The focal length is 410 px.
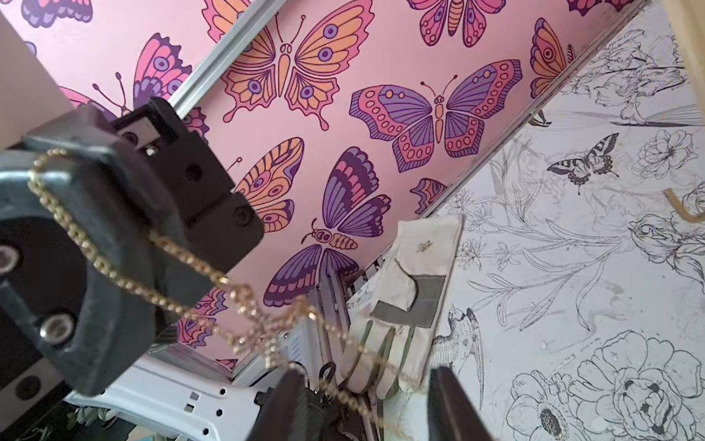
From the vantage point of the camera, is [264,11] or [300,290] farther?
[300,290]

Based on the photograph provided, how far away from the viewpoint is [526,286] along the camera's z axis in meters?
0.49

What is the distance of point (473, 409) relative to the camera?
0.08m

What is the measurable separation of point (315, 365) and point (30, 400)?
22.79 inches

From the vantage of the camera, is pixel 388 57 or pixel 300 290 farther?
pixel 300 290

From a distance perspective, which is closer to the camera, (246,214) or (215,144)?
(246,214)

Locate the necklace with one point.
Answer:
(260,315)

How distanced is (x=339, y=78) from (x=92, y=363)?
0.57 meters

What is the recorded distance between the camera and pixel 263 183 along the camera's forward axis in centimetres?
68.8

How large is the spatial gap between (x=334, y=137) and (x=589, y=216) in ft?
1.26

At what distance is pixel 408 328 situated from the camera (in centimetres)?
58.6

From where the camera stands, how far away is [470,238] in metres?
0.59

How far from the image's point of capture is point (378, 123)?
674 mm

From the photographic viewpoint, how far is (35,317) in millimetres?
114

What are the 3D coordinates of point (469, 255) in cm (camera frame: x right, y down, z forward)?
(16.3, 4.1, 58.0)

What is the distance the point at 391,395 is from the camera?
55.3 cm

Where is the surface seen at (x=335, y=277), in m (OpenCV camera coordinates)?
(-0.031, 0.093, 0.790)

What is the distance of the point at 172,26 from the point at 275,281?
0.44 m
